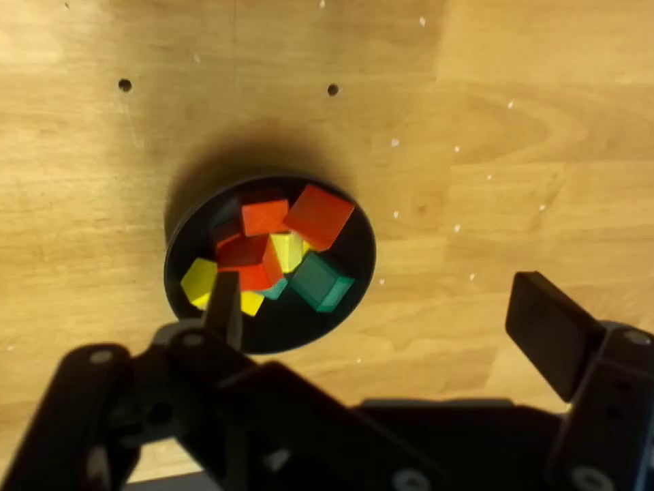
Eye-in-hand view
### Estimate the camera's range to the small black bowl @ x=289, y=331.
17.7 in

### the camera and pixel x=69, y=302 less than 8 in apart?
no

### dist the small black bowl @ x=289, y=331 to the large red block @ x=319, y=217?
4.7 in

